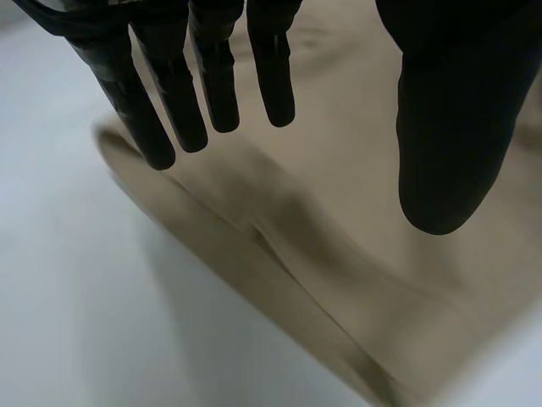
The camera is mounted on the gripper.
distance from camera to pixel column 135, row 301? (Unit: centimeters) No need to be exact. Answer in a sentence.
Measured from the camera, pixel column 135, row 301 is 19 cm away.
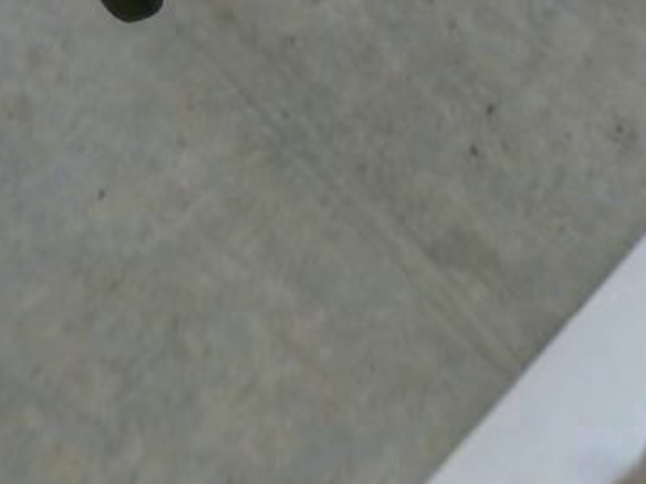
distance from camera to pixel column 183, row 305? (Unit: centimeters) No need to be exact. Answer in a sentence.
Measured from the camera, pixel column 183, row 305 is 53 cm away.
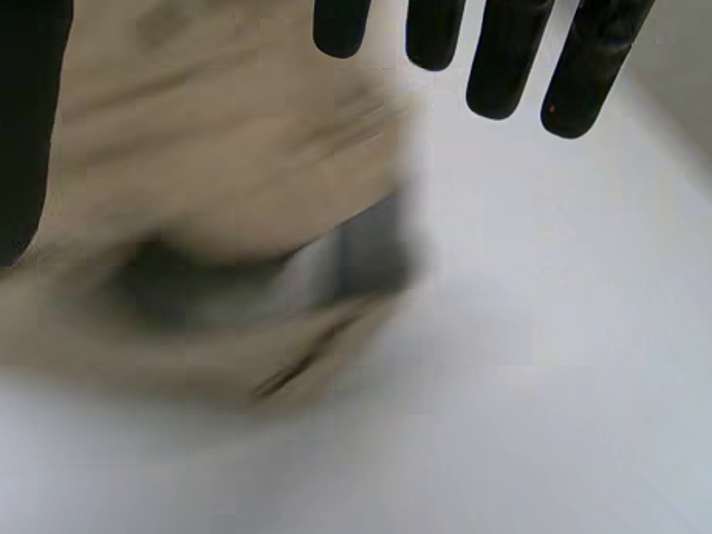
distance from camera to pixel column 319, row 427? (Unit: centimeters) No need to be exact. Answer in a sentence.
Measured from the camera, pixel column 319, row 427 is 28 cm away.
